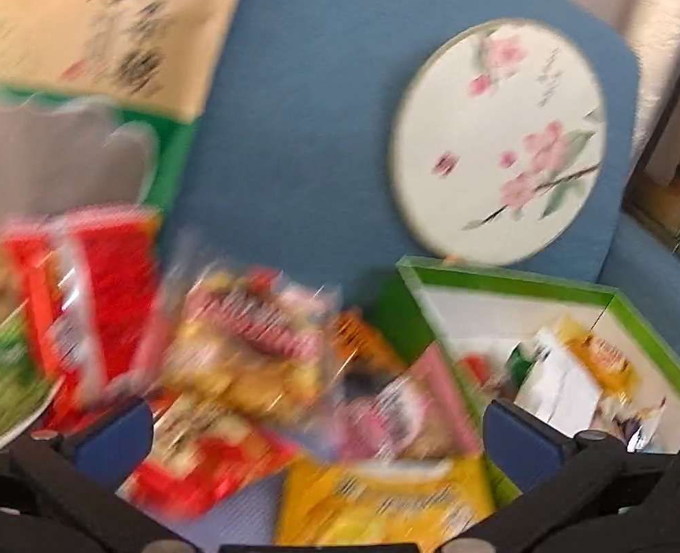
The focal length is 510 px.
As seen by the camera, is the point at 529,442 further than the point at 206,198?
No

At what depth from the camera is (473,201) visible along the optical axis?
1.254 feet

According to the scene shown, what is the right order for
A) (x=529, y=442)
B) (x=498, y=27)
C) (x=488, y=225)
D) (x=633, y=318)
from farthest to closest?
1. (x=633, y=318)
2. (x=488, y=225)
3. (x=498, y=27)
4. (x=529, y=442)

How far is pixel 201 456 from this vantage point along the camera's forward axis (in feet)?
0.697

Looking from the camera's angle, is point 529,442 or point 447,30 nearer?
point 529,442

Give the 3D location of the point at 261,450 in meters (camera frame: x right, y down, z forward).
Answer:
(-0.038, 0.085, 0.239)

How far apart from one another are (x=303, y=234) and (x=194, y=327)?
12.8cm

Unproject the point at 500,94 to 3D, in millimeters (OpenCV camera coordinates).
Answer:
(118, -132, 343)

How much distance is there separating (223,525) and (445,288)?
25.1 cm

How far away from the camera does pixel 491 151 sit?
365 millimetres

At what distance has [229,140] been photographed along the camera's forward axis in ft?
1.024

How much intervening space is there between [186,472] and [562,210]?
364mm

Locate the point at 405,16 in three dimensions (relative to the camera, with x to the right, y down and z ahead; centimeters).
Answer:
(4.9, -18.7, 33.2)

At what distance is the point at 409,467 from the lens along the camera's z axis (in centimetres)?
24.1

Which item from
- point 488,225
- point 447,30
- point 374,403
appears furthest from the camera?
point 488,225

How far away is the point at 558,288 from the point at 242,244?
29.2 cm

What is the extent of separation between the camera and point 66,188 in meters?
0.229

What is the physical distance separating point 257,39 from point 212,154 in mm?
80

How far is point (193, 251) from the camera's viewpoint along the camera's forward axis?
0.919 ft

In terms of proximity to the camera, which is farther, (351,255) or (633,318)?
(633,318)

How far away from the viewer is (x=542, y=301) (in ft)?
1.470

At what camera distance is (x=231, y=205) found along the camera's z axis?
33.0 cm

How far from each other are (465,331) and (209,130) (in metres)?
0.269
